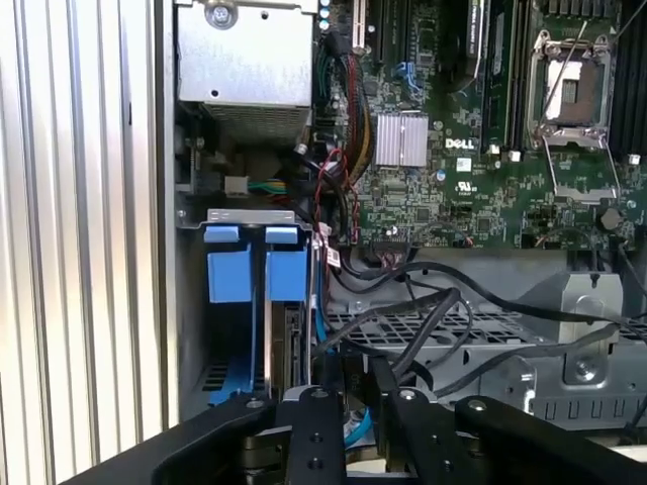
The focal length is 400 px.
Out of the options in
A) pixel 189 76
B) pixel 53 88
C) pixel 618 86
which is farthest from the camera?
pixel 618 86

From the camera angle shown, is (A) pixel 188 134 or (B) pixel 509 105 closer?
(A) pixel 188 134

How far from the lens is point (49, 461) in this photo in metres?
0.353

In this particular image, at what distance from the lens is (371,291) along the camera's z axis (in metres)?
0.362

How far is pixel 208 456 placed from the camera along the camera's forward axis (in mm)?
91

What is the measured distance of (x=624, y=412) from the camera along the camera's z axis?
303 millimetres

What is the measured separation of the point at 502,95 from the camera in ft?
1.069

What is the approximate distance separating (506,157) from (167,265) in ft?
0.946

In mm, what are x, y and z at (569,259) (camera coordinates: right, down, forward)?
(239, 11, 385)

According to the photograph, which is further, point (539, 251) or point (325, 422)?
point (539, 251)

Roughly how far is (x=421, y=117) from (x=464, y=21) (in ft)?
0.255

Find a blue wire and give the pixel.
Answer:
(320, 329)

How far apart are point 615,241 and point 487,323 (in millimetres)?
159

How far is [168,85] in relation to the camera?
0.181m

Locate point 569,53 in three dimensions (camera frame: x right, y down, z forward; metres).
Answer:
(0.218, -0.172, 0.349)

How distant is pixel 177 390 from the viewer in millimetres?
197

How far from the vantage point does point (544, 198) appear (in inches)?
14.43

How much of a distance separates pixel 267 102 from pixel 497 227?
0.260 meters
